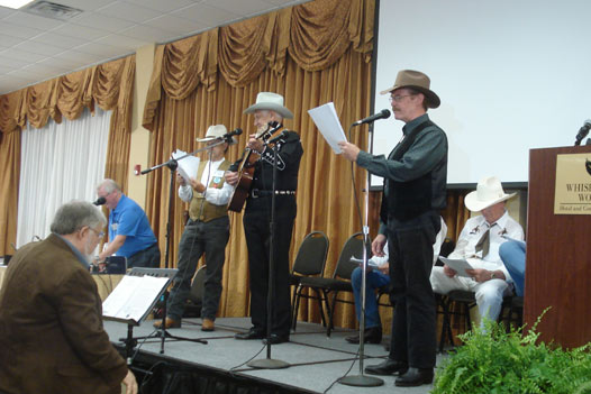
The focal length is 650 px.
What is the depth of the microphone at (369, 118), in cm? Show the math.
Edges: (351, 125), (391, 112)
Real span across the line of sight ~ 18.3 cm
Span in the image = sqrt((391 - 351)**2 + (125 - 112)**2) = 42 px
Depth = focal length * real span / span in the image = 650 * 18.3 / 42 = 283.2 cm
